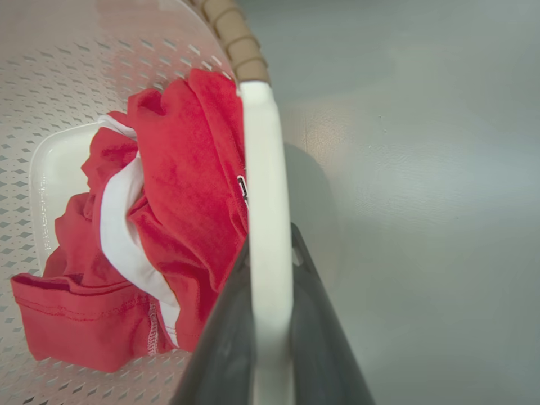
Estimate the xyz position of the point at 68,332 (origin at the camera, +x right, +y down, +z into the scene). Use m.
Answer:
(-0.126, 0.081, 0.169)

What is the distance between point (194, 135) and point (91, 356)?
0.494 feet

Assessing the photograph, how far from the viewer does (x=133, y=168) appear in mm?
158

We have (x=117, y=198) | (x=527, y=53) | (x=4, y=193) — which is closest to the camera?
(x=117, y=198)

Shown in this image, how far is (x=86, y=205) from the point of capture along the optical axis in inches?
7.11

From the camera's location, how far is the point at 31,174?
0.813 ft

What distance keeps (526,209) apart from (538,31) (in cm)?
12.7

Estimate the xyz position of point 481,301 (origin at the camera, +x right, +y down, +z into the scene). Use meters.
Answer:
(0.155, 0.073, 0.188)

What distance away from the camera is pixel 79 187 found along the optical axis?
251mm

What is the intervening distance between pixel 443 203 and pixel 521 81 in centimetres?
10.0

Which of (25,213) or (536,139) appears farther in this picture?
(25,213)

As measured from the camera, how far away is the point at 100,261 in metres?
0.17

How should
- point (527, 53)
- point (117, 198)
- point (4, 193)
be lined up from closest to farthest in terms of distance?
1. point (117, 198)
2. point (527, 53)
3. point (4, 193)

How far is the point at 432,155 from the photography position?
20.0cm

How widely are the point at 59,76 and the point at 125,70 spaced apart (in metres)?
0.05

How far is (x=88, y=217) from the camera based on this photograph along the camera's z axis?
0.18 m

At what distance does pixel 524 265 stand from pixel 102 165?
0.956 ft

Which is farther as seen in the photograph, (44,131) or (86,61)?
(44,131)

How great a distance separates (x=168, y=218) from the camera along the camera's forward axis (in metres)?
0.14

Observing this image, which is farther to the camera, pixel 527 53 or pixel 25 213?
pixel 25 213

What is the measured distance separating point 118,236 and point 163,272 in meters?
0.03

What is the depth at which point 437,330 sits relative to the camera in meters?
0.20

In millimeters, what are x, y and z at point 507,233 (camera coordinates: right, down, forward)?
(169, 21, 184)
